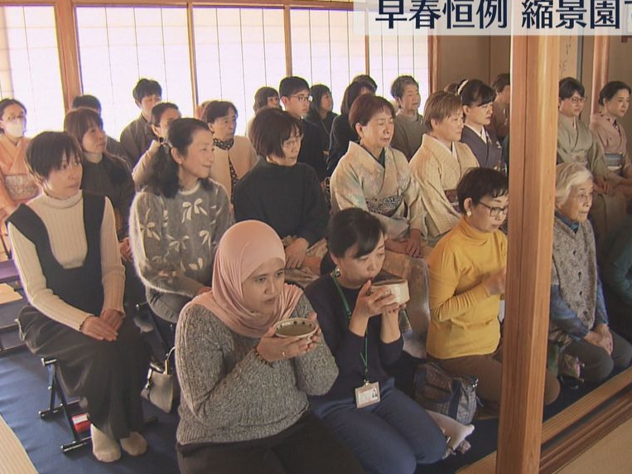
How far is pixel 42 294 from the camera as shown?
2.95 meters

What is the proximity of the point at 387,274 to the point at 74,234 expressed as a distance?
1371 millimetres

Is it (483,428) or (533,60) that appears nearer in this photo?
(533,60)

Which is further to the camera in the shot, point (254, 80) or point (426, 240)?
point (254, 80)

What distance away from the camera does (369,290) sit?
2417mm

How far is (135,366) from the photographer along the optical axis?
2983mm

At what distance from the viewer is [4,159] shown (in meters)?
4.86

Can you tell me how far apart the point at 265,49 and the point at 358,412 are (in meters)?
4.85

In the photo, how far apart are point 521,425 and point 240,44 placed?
16.3 feet

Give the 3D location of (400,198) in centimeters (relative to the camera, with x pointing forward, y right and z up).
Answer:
(385, 47, 22)

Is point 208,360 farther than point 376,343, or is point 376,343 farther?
point 376,343

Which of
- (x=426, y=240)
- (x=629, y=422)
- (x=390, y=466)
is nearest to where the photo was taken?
(x=390, y=466)

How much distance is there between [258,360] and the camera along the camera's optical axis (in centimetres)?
212

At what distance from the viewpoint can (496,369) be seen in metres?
3.05

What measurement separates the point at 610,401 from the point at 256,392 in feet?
6.18

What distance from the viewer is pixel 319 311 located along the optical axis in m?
2.57

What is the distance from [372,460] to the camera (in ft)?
8.18

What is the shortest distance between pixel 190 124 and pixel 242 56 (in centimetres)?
358

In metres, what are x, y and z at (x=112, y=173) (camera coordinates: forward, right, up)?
(4.18, -1.22, 0.38)

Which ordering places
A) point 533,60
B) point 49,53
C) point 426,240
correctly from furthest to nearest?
1. point 49,53
2. point 426,240
3. point 533,60

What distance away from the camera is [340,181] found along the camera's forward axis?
3690 millimetres

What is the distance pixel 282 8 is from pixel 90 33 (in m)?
1.95

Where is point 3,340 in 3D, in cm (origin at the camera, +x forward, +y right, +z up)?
(430, -191, -63)
